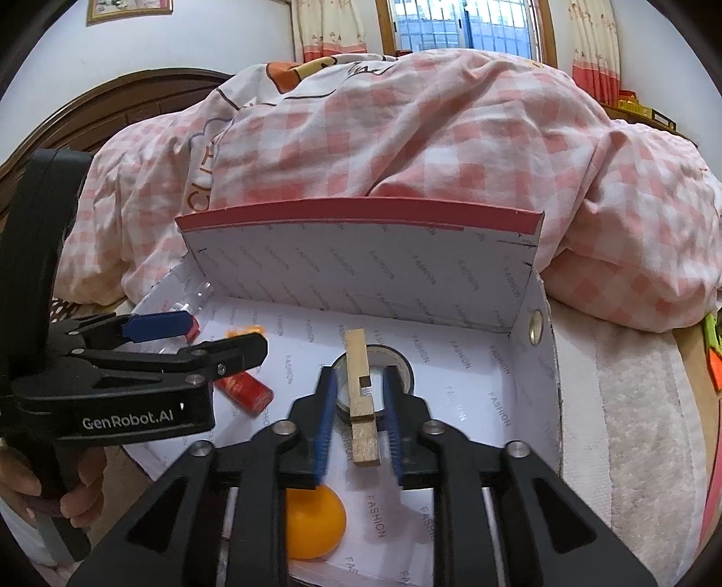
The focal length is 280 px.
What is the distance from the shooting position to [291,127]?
0.594 feet

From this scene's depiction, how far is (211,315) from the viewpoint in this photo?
0.230 m

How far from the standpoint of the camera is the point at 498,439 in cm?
12.1

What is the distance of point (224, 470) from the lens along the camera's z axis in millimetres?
62

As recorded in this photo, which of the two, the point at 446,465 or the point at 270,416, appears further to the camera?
the point at 270,416

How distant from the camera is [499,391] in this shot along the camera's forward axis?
0.142 m

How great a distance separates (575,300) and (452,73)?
19.1cm

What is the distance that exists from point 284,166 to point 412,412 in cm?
18.3

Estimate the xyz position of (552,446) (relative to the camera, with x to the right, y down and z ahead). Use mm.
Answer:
(70, 53, 74)

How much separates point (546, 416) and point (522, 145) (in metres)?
0.155

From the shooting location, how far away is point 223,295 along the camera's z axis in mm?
249

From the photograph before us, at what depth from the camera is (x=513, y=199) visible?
0.140 meters

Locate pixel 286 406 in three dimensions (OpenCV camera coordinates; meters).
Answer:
(-0.045, 0.062, 0.155)

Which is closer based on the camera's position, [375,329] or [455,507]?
[455,507]

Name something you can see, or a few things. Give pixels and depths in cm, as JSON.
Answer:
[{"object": "pale wooden block", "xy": [361, 397], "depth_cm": 12.5}, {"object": "small orange ball", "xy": [315, 526], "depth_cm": 7.7}]

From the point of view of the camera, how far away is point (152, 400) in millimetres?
63

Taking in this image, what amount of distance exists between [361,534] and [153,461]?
144 millimetres

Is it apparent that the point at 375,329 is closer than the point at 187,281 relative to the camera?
Yes
